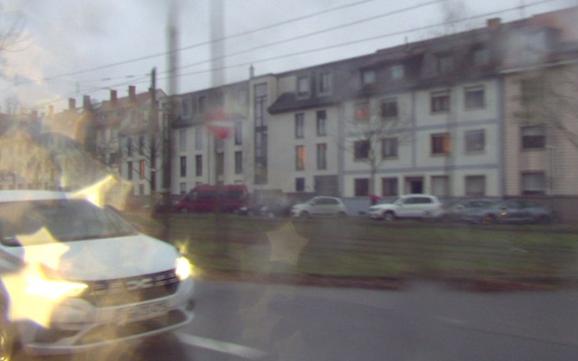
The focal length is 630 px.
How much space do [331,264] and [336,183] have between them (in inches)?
1672

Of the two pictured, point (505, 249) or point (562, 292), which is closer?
point (562, 292)

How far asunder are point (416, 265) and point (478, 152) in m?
34.2

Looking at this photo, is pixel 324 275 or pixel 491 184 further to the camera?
pixel 491 184

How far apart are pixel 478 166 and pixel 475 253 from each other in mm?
30505

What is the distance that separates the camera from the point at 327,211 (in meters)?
40.2

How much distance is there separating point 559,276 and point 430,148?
124 ft

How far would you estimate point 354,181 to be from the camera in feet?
168

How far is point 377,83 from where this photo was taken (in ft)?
168

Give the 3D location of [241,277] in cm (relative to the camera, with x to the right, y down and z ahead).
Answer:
(-74, 151, 1007)

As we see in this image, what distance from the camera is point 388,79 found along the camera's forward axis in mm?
50181

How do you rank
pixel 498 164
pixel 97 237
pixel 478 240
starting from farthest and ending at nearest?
pixel 498 164 > pixel 478 240 > pixel 97 237

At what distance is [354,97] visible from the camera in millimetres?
50715

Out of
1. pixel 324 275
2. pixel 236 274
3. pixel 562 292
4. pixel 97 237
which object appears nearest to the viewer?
pixel 97 237

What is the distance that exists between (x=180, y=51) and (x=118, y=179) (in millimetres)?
70734

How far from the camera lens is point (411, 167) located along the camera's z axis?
155 feet

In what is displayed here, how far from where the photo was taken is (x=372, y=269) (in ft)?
32.6

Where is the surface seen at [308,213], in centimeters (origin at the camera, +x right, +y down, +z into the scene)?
(131, 204, 3991)

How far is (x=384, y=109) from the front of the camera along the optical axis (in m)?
39.9

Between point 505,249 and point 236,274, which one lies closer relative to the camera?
point 236,274

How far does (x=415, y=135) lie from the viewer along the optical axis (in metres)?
46.9

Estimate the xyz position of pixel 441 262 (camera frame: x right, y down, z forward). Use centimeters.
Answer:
(288, 150, 1169)

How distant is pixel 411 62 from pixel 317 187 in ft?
43.6
